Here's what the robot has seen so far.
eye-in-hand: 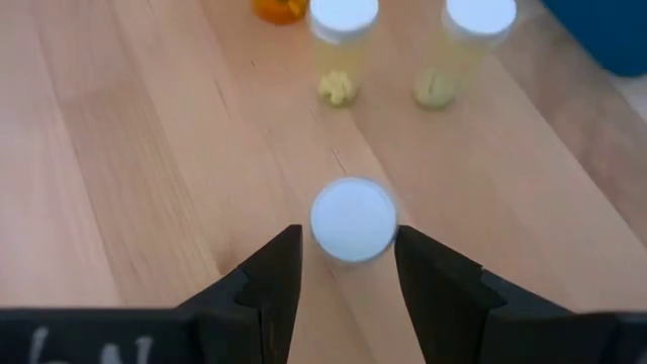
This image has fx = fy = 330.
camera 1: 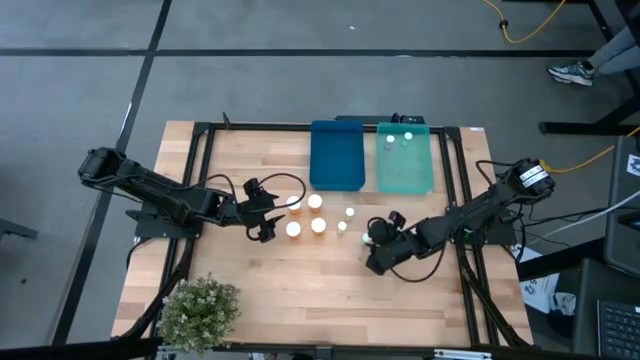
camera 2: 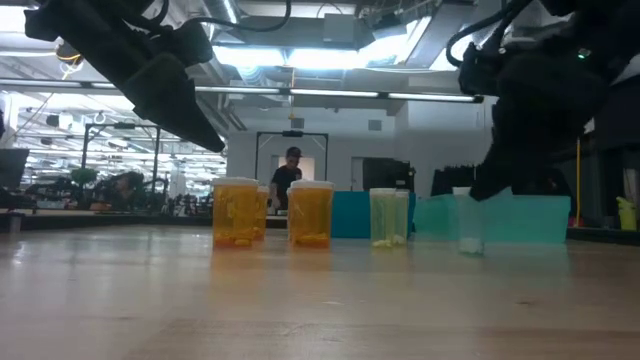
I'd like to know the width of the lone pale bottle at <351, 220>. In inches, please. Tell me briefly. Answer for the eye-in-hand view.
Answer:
I'd say 1.1 in.
